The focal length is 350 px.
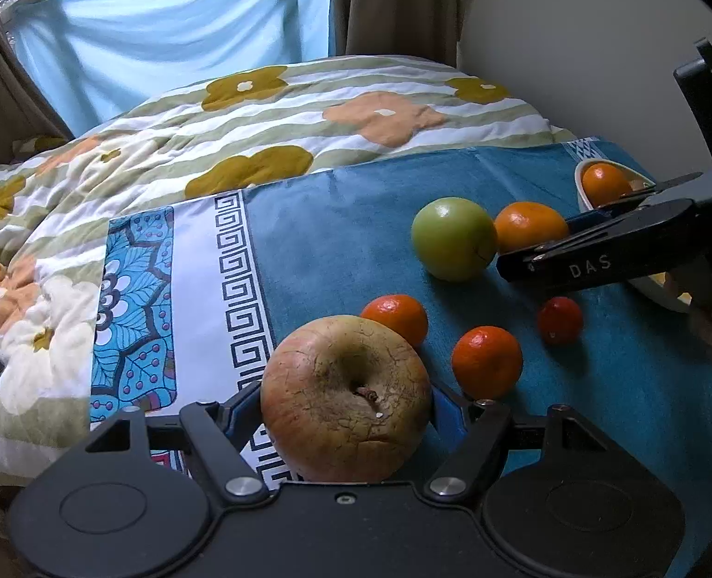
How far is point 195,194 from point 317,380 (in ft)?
1.971

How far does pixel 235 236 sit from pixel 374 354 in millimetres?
170

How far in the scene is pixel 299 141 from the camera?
67.4 cm

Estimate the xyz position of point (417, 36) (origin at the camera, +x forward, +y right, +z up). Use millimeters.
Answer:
(1166, 266, 1079)

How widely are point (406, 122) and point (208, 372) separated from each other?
2.419 ft

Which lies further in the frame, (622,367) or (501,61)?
(501,61)

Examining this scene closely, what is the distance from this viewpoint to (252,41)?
110.8 cm

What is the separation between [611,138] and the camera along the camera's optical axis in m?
0.742

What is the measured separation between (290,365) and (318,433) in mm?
26

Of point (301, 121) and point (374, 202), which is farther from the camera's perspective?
point (301, 121)

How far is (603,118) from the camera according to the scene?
2.415 ft

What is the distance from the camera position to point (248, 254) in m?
0.237

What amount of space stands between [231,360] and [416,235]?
0.132m

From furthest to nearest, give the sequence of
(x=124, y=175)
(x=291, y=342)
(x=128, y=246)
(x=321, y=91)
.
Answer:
1. (x=321, y=91)
2. (x=124, y=175)
3. (x=128, y=246)
4. (x=291, y=342)

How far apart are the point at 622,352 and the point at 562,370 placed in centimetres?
6.2

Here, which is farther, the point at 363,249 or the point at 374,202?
the point at 374,202

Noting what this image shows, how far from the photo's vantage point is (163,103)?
0.855m

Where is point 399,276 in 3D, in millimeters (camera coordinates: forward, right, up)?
(228, 29, 8)

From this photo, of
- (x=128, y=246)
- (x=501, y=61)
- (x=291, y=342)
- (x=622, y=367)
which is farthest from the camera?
(x=501, y=61)

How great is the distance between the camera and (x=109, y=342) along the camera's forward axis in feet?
0.619

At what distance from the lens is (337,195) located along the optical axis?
0.916 ft

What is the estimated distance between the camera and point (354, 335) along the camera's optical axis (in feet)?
0.416

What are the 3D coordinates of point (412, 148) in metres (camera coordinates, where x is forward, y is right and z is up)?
(0.687, 0.122, 0.300)
